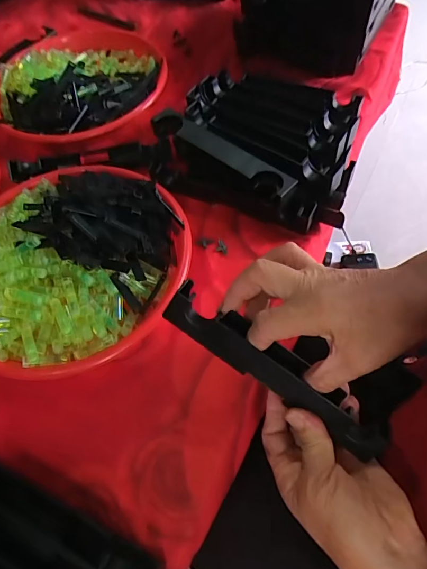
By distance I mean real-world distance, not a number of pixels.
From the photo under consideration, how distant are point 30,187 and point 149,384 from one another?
27.9 cm

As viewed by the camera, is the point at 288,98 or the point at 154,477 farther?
the point at 288,98

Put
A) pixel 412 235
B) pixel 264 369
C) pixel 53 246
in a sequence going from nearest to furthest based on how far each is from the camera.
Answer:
pixel 264 369 → pixel 53 246 → pixel 412 235

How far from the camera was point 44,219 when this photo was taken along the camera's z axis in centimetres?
41.5

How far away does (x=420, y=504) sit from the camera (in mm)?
308

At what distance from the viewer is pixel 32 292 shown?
1.312ft

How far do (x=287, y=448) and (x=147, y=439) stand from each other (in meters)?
0.119

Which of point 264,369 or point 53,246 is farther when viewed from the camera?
point 53,246

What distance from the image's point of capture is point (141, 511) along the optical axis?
327 millimetres

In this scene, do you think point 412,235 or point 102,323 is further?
point 412,235

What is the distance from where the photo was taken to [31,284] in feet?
1.313

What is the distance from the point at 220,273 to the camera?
0.432 metres

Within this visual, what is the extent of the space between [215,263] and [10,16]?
0.658 m

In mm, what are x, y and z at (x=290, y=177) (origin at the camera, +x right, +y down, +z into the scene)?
(80, -111, 424)

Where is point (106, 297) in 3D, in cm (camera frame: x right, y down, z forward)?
(-10.4, 1.3, 40.0)

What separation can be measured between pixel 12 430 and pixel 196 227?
0.271 metres

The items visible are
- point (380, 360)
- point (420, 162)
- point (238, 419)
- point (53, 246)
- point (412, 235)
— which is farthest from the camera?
point (420, 162)

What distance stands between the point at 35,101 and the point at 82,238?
28.5 centimetres

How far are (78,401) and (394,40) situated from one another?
680 mm

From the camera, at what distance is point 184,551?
0.312m

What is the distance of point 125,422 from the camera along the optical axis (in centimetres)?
35.9

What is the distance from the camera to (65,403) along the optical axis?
0.366 m

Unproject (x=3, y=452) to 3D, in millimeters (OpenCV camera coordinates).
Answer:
(-183, 147, 357)
